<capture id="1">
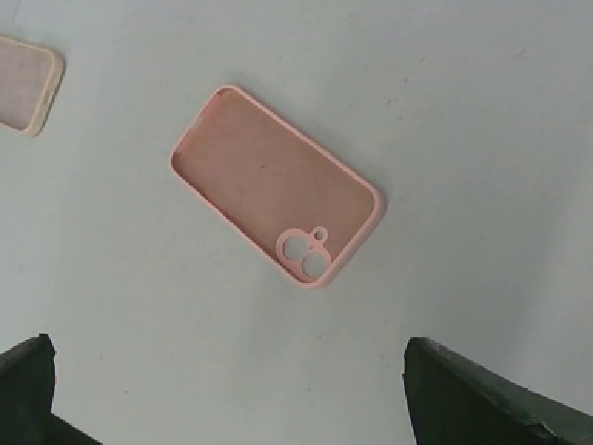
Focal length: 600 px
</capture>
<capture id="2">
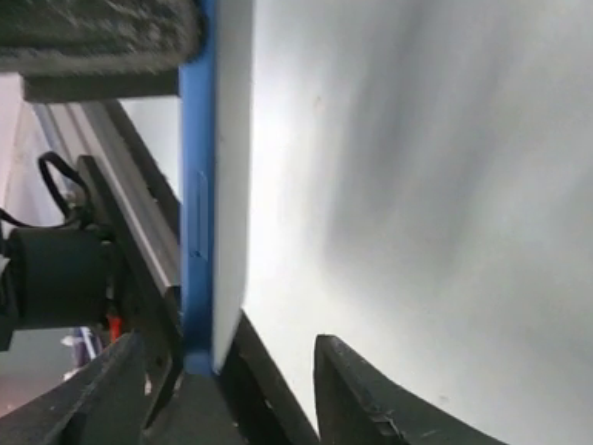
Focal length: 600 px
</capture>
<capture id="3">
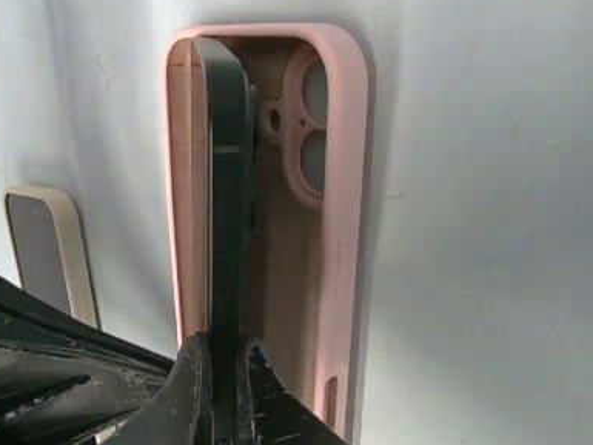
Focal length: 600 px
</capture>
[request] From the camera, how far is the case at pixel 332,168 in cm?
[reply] 14.5cm.
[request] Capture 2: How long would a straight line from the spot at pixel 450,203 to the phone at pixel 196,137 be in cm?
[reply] 9.0cm.
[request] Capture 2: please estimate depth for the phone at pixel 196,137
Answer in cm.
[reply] 12.6cm.
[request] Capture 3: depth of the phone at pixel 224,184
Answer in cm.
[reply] 11.7cm.
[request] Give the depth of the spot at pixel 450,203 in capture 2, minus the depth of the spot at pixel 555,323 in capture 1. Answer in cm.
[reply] -13.3cm.
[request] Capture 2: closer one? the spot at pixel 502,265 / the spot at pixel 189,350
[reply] The spot at pixel 189,350.
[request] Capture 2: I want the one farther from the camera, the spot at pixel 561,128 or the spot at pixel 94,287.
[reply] The spot at pixel 94,287.
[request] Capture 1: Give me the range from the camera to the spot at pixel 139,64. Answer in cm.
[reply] 47.1cm.
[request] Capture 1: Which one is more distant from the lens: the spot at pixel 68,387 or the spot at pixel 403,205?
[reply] The spot at pixel 68,387.
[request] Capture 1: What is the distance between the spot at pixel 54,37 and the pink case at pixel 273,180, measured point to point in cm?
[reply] 26.5cm.
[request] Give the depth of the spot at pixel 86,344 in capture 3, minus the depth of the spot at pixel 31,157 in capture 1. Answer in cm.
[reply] -29.4cm.
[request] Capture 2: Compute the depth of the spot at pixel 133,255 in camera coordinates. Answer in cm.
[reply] 35.2cm.
